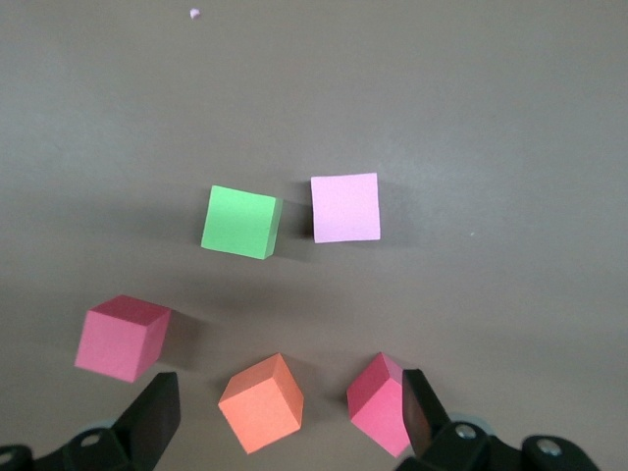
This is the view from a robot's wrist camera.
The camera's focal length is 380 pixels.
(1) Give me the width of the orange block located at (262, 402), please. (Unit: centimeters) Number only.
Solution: 8.1
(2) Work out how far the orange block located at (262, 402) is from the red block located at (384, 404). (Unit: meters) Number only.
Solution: 0.116
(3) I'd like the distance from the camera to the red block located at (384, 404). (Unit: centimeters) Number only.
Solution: 35.5
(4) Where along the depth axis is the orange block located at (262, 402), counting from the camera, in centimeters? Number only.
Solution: 36.4
